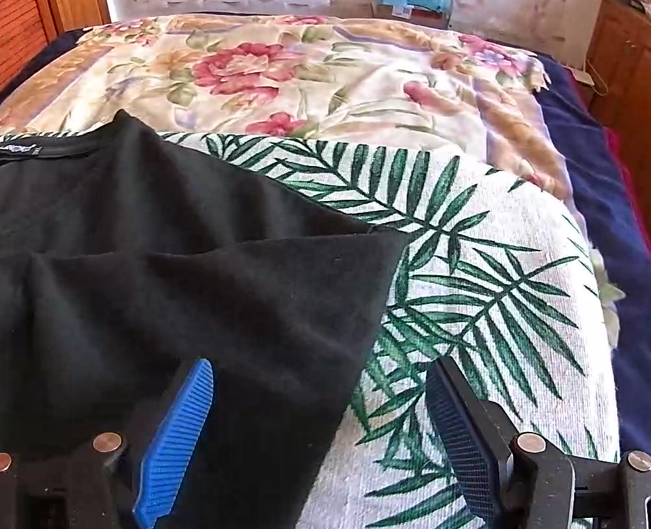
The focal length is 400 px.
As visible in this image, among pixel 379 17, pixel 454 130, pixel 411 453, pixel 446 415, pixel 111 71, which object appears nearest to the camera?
pixel 446 415

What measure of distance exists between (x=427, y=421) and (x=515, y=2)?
5.958 feet

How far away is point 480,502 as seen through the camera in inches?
2.82

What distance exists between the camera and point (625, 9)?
1070 millimetres

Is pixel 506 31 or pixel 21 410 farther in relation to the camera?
pixel 506 31

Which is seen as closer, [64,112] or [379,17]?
[64,112]

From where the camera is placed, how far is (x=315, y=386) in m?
0.123

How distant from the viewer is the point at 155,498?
0.067m

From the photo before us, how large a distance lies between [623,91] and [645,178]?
1.257 ft

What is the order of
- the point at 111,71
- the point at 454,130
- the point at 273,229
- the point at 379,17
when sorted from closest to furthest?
the point at 273,229 < the point at 454,130 < the point at 111,71 < the point at 379,17

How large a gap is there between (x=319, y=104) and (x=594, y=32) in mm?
1533

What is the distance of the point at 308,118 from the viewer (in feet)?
2.100

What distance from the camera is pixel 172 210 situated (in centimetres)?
16.7

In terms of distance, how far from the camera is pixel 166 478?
7.5 centimetres

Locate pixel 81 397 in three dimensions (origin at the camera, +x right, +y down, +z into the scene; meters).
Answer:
(-0.078, 0.043, 0.113)

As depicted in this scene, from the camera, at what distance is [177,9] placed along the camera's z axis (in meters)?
1.621

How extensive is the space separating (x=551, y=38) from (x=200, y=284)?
74.15 inches

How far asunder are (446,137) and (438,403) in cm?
59.5

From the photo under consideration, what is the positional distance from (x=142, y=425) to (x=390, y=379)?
3.19 inches

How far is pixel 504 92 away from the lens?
2.488 ft

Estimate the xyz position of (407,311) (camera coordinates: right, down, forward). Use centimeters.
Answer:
(2.9, 1.7, 14.7)

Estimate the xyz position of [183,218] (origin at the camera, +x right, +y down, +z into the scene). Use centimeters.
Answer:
(-5.8, -1.9, 16.4)
